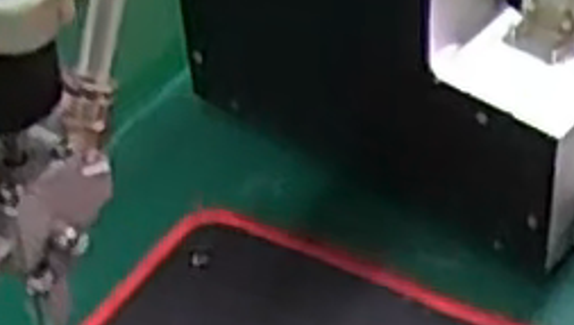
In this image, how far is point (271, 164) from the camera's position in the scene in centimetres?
59.1

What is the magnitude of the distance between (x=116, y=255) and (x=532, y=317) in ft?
0.600

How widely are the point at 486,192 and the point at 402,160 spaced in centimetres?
3.9

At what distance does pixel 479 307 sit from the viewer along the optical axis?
51.2cm

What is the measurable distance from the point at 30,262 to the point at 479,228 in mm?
222

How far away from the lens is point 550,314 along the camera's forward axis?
0.520m

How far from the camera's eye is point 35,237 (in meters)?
0.348

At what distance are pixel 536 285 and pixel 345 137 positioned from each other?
95 millimetres

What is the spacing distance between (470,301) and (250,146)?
0.400 ft

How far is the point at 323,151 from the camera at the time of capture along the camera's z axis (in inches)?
22.32

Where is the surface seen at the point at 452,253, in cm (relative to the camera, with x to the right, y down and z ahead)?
(6.4, 3.5, 54.0)

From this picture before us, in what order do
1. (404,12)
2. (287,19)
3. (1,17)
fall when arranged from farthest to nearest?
(287,19) > (404,12) > (1,17)

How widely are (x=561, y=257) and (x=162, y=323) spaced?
153mm

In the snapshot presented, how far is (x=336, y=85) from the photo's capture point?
538 mm

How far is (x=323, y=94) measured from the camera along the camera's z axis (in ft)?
1.793

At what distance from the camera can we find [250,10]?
54.6cm

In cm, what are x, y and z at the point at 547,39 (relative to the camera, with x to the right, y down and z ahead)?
(9.5, -4.5, 50.4)

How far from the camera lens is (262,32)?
550mm

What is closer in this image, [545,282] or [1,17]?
[1,17]

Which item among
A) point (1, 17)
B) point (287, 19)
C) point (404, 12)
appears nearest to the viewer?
point (1, 17)

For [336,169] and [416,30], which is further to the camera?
[336,169]

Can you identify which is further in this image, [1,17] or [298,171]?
[298,171]

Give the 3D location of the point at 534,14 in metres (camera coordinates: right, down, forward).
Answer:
(0.091, -0.054, 0.507)
